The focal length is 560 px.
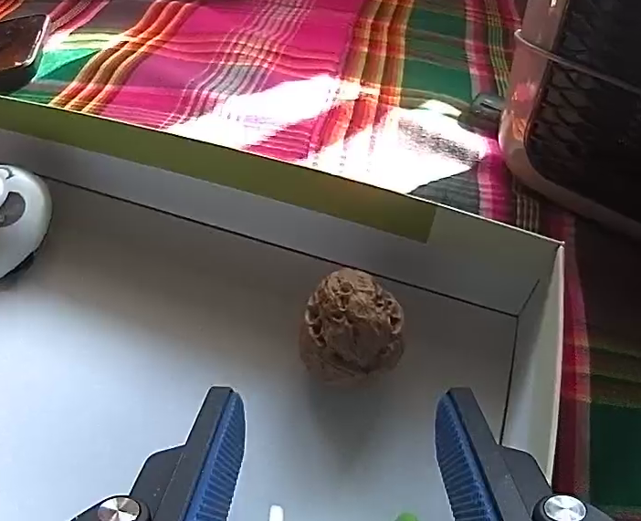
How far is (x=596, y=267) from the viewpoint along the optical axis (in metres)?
0.191

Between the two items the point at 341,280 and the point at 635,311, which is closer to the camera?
the point at 341,280

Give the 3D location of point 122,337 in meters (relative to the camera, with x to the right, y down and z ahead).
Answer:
(-0.057, 0.022, 0.155)

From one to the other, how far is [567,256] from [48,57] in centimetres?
27.0

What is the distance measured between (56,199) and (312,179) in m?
0.098

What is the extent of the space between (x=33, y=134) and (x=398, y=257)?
13.6 cm

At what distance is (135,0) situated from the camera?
0.314 metres

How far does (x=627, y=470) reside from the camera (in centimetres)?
13.9

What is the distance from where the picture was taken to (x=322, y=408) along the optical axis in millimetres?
146

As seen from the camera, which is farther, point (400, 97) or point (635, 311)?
point (400, 97)

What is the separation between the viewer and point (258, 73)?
10.13 inches

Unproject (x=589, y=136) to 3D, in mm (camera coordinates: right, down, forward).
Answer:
(94, -43, 177)

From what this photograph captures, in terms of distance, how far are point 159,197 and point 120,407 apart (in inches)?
2.88

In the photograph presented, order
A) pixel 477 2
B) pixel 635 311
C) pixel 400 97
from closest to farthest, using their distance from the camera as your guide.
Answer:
pixel 635 311
pixel 400 97
pixel 477 2

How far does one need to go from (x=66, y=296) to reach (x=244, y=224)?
0.202 ft

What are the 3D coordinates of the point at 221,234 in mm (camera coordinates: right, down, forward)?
(-32, -8, 182)

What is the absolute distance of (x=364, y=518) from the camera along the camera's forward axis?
0.127 meters

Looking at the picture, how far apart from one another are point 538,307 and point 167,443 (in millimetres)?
106

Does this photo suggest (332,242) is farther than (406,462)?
Yes

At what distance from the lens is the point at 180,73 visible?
25.0 centimetres

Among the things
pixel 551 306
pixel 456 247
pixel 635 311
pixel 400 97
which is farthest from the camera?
pixel 400 97

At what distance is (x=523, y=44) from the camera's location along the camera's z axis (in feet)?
0.594

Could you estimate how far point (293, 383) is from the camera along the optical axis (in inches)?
5.91
